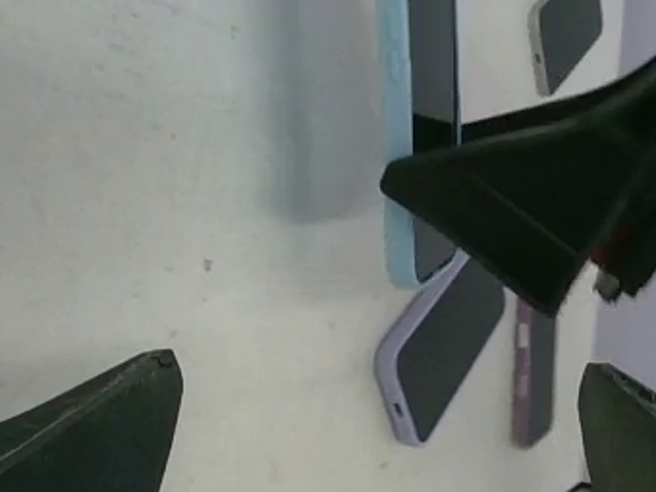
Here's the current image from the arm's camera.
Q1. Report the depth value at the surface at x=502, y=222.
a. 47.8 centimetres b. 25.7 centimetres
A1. b

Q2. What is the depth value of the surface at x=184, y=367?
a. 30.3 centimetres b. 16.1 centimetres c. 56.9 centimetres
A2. a

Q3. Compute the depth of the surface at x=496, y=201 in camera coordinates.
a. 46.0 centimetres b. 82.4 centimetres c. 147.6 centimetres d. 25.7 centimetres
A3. d

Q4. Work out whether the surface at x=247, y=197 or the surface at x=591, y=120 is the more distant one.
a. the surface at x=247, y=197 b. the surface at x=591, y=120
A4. a

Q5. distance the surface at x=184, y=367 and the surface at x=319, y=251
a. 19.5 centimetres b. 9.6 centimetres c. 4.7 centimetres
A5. b

